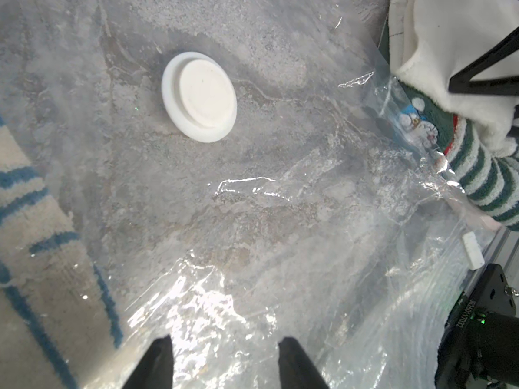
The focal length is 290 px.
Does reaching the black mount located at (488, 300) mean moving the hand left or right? right
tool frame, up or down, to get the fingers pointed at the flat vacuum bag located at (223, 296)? down
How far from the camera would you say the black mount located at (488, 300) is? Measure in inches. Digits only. 13.7
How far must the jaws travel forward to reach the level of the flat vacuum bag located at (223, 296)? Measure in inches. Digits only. 3.0
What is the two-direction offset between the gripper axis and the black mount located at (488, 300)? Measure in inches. right 12.2, down 6.9
